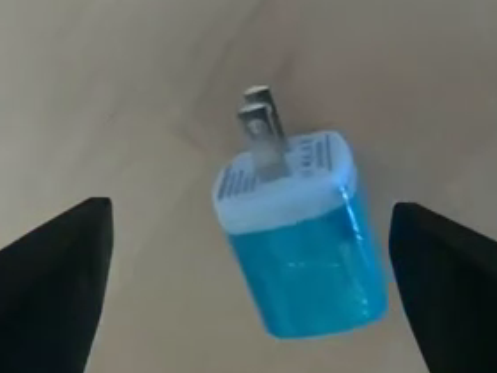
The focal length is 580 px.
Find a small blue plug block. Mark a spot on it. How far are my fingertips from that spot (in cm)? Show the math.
Where the fingertips would meet: pixel (248, 225), depth ≈ 11.0 cm
Small blue plug block: pixel (304, 251), depth ≈ 11.4 cm
Forward = object depth − fingertip depth = 11.4 − 11.0 = 0.4 cm
Right of the fingertips ≈ 1.2 cm
Down from the fingertips ≈ 0.6 cm
Straight-line distance = √(forward² + right² + down²) = √(0.4² + 1.2² + 0.6²) = 1.4 cm
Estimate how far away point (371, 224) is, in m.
0.142
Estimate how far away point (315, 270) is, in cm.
11.5
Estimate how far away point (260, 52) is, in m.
0.132
